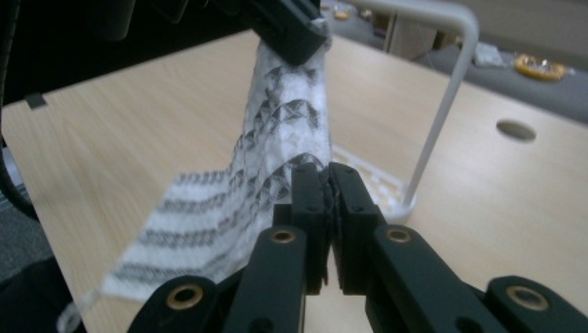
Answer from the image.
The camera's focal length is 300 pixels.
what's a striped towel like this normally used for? drying or wiping things
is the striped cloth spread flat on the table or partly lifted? partly lifted
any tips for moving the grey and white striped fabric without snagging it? grip firmly, move slowly, avoid the white frame
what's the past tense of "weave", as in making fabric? The past tense of "weave" is "wove".
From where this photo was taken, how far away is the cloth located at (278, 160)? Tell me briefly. Somewhere near 4.1 inches.
